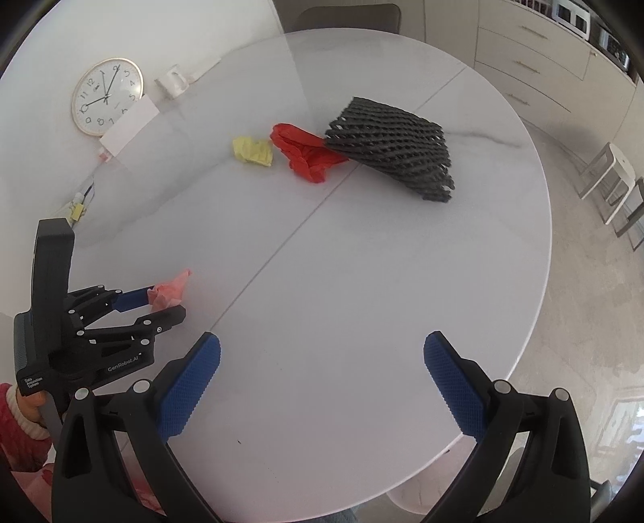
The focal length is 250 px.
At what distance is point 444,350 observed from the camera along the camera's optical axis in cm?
8.9

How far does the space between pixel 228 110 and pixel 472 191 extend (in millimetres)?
444

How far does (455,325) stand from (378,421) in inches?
3.96

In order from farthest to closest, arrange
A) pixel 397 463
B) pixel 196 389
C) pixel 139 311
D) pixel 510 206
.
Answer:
pixel 139 311 → pixel 510 206 → pixel 397 463 → pixel 196 389

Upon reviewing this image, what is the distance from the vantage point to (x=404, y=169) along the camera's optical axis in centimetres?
19.3

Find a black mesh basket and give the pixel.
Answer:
(394, 149)

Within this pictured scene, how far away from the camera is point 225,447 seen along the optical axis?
0.176 m

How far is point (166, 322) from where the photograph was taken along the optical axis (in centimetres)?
18.2

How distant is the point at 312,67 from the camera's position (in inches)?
15.97

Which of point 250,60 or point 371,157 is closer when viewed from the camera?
point 371,157

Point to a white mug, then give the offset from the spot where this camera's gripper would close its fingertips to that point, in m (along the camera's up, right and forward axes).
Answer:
(172, 81), offset (0.586, -0.443, 0.354)

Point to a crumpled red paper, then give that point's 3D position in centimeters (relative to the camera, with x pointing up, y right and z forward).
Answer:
(305,153), at (12.0, -1.7, 24.8)

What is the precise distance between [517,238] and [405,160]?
0.466ft

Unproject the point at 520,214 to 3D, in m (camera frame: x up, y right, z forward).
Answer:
(0.055, 0.217, 0.201)

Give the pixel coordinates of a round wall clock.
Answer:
(106, 97)

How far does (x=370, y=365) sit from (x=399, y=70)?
1.622 feet

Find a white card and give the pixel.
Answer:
(128, 127)

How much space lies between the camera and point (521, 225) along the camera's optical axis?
0.644 feet

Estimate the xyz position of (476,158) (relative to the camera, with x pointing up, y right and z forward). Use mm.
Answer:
(130, 189, 238)

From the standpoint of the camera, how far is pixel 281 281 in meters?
0.229

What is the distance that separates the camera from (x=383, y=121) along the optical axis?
19.5cm

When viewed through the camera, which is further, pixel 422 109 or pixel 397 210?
pixel 422 109

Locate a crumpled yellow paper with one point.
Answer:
(253, 151)
